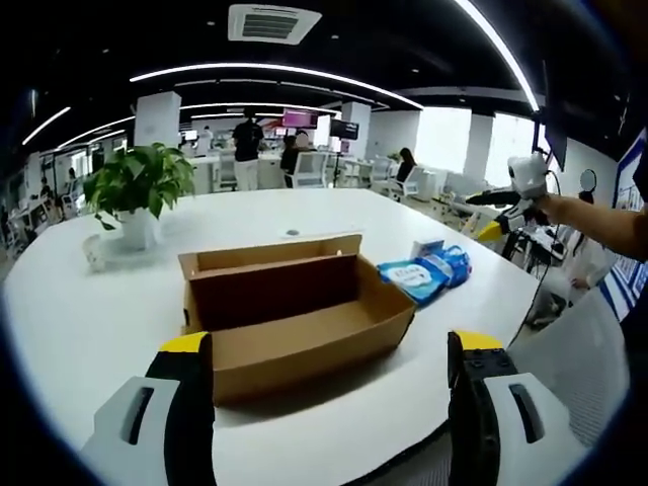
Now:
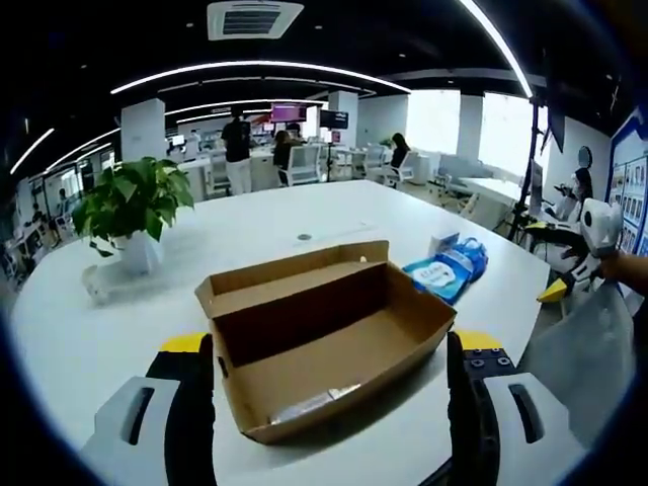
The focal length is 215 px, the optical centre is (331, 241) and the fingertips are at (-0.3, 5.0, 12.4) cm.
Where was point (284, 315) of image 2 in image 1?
[254, 288]
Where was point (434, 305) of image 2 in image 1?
[395, 294]
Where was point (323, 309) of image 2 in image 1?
[292, 289]
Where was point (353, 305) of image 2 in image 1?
[323, 291]
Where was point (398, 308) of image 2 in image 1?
[364, 297]
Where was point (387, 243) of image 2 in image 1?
[360, 237]
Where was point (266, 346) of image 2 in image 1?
[238, 317]
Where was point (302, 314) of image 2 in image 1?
[271, 290]
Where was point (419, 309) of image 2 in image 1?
[381, 297]
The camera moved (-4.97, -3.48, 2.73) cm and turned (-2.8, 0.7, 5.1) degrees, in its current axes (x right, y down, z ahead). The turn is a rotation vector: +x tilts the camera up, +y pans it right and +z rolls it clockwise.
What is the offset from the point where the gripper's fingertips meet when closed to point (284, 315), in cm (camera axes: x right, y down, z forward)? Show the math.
Match in image 1: (254, 288)
Lens distortion: small
Corrected for the turn = (254, 288) rotated by (2.8, -0.7, -5.1) degrees = (256, 284)
Disparity in y = 284 − 315 = -31 px
Pixels from centre = 284 − 241 = 43 px
Depth = (focal length × move down − pixels from centre × move ahead) ÷ disparity = (215 × (-3.48) − 43 × 2.73) ÷ (-31) = (-748.2 − 117.39) ÷ (-31) = -865.59 ÷ (-31) = 27.9 cm
Right of the camera ≈ -6.6 cm
Down from the camera ≈ 10.2 cm
From the fingertips = (right, down, depth) − fingertips = (-6.6, 10.2, 27.9) − (-0.3, 5.0, 12.4) = (-6.3, 5.2, 15.5) cm
Would the fingertips close on that exact spot? no
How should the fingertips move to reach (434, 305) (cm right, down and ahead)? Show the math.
Match in image 1: (395, 294)
Lens distortion: too large to triangulate
Depth ≈ 27.5 cm
Right of the camera ≈ 14.9 cm
Down from the camera ≈ 9.3 cm
From the fingertips = (right, down, depth) − fingertips = (14.9, 9.3, 27.5) − (-0.3, 5.0, 12.4) = (15.2, 4.3, 15.1) cm
Would the fingertips close on that exact spot? no
